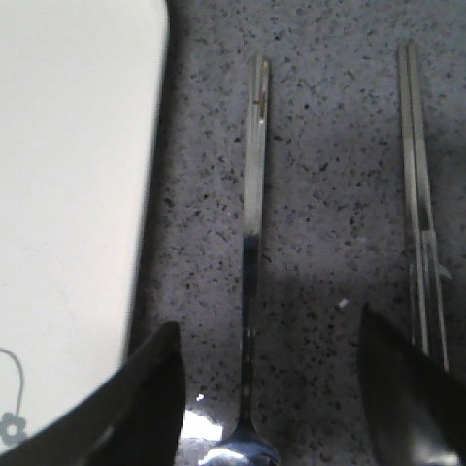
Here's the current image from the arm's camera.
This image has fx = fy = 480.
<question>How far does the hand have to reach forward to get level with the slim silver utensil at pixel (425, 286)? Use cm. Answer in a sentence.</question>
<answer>Only counting the approach direction, the slim silver utensil at pixel (425, 286) is forward of the fingertip plane by 5.7 cm.</answer>
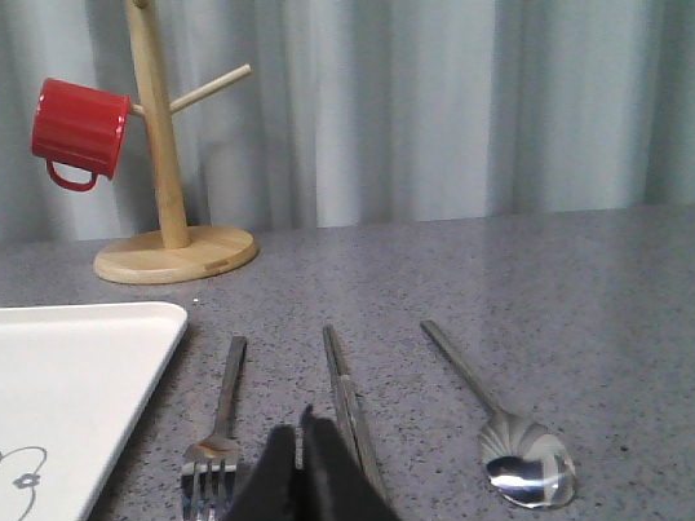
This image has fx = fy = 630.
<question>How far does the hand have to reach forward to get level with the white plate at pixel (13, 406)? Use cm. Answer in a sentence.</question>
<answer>Only counting the approach direction, the white plate at pixel (13, 406) is forward of the fingertip plane by 21.0 cm.</answer>
